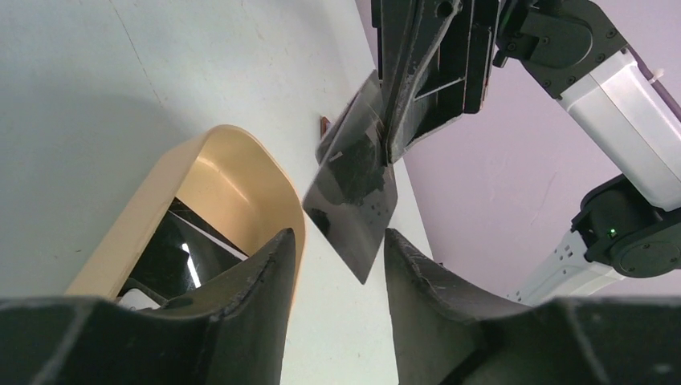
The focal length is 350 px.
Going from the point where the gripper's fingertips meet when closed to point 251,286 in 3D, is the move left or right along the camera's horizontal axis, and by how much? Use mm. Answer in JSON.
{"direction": "left", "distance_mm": 21}

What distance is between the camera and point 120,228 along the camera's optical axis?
0.152m

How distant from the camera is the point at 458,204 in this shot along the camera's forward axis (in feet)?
2.786

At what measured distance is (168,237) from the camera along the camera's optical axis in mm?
160

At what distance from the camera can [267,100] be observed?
1.084 ft

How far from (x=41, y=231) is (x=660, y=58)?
93.1 centimetres

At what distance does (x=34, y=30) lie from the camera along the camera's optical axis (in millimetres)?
160

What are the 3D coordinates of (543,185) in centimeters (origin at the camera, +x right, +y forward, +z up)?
(45.3, 77.2, 1.9)

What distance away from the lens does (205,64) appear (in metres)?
0.263

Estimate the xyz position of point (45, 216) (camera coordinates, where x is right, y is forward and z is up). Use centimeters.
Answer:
(-12.6, 14.5, -0.9)

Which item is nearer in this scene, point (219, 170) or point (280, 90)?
point (219, 170)

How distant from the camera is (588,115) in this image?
0.926 ft

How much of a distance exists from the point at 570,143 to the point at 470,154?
0.203 meters

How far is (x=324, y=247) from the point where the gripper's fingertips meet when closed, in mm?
211

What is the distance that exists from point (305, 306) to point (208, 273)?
141 mm

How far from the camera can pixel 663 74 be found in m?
0.652

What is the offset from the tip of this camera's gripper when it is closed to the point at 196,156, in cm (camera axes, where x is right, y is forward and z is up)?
(-7.0, 2.0, 3.6)

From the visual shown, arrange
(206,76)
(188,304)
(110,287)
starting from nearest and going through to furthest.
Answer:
(188,304), (110,287), (206,76)

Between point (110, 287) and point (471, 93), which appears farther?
point (471, 93)

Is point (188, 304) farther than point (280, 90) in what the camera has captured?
No

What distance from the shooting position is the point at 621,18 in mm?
662

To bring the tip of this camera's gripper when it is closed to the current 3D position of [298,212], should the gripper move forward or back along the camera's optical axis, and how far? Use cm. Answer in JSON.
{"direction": "forward", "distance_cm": 9.6}

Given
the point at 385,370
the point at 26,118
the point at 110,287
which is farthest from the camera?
the point at 385,370

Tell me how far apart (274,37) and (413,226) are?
48.0cm

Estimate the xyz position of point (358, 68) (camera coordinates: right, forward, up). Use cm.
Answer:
(3.2, 67.0, 24.4)

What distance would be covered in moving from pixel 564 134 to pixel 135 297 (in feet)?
2.760
